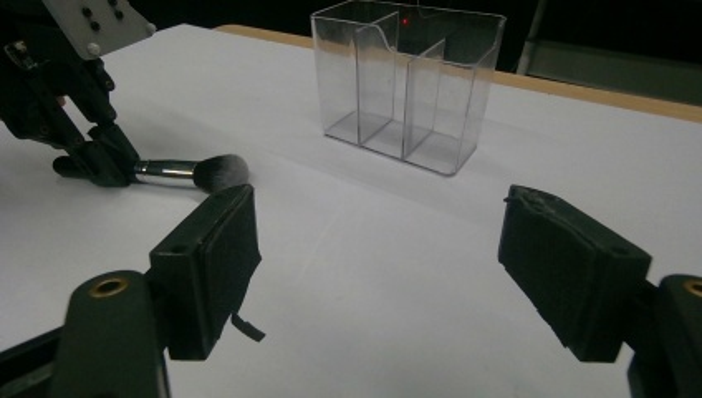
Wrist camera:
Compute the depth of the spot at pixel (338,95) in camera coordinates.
11.4 inches.
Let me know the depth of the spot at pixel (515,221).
3.7 inches.
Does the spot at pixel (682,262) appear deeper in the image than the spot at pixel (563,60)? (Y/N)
N.
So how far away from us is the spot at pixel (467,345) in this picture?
6.8 inches.
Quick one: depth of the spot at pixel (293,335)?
7.1 inches.
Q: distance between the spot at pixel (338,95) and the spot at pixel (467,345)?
8.0 inches.
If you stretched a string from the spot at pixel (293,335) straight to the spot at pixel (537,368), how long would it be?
4.6 inches.
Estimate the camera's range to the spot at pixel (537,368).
6.5 inches.
